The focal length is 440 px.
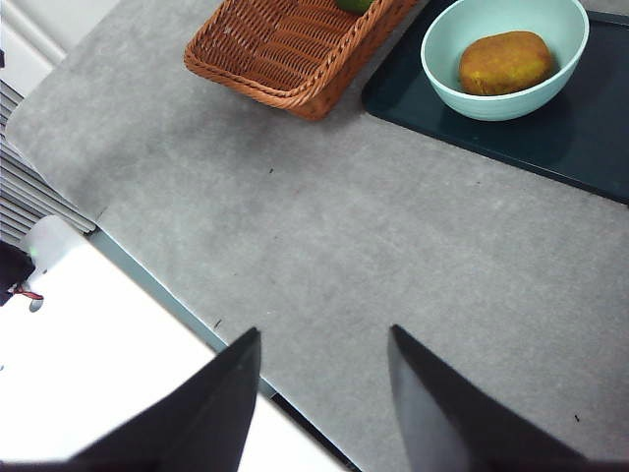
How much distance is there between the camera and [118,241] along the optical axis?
0.469 metres

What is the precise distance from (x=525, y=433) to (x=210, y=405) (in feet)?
0.180

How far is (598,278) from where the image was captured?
29.6 cm

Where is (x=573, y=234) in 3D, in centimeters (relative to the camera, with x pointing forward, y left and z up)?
(31.4, -17.7, 0.0)

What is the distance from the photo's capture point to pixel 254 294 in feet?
1.255

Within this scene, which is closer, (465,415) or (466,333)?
(465,415)

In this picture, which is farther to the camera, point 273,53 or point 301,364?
point 273,53

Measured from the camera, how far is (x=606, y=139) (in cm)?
33.3

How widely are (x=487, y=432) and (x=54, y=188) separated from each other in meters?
0.603

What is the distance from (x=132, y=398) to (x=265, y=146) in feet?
0.871

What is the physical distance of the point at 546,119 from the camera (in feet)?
1.174

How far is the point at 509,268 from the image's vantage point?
12.55 inches

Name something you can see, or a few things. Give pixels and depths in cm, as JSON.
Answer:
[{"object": "bowl", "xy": [451, 59], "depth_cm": 38.7}, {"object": "brown-orange fruit", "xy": [506, 61], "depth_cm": 34.1}]

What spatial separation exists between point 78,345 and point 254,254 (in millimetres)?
194

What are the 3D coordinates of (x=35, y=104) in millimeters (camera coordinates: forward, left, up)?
(658, 424, 192)

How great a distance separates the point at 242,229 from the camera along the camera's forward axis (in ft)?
1.376

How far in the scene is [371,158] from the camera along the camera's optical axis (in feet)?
1.327

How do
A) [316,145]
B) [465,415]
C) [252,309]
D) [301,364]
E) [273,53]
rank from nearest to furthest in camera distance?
[465,415] → [301,364] → [252,309] → [316,145] → [273,53]
